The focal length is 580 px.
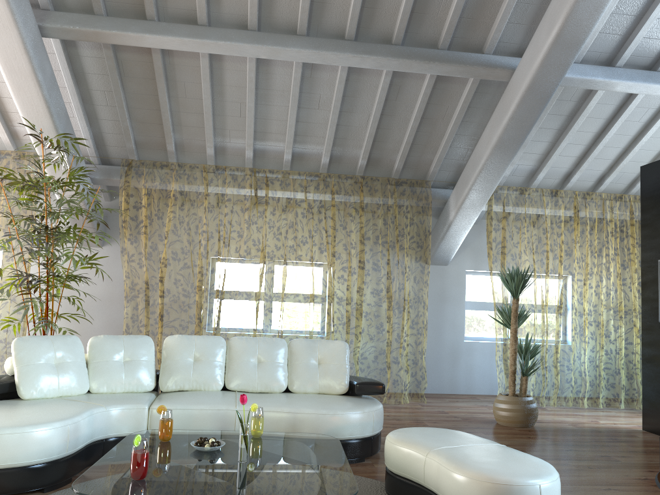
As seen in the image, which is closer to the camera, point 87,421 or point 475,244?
point 87,421

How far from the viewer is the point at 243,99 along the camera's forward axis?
19.0 ft

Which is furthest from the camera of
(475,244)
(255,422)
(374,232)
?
(374,232)

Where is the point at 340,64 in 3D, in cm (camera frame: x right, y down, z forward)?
(9, -162, 511)

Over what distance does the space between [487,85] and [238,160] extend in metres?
2.82

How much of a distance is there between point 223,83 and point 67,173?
183 cm

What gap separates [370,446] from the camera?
13.3ft

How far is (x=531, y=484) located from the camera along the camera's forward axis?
102 inches

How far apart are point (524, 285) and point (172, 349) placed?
11.0 feet

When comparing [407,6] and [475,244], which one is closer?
[407,6]

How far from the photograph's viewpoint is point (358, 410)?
13.2 ft

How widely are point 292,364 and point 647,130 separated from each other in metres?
4.63

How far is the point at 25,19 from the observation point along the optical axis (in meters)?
4.43

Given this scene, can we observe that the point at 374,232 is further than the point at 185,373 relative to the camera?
Yes

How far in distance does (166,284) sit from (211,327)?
143 cm

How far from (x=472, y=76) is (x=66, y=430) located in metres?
4.29

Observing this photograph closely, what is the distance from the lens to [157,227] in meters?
12.7

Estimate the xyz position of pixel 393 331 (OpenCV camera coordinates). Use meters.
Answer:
(1.30, 1.71, 11.74)

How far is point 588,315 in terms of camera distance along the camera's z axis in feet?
42.7

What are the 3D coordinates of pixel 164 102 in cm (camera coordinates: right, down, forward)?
(-164, -144, 572)

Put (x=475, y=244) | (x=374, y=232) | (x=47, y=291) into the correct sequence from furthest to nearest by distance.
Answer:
(x=374, y=232) > (x=475, y=244) > (x=47, y=291)

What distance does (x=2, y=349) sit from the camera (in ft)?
40.8

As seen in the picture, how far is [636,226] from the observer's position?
13.7 meters
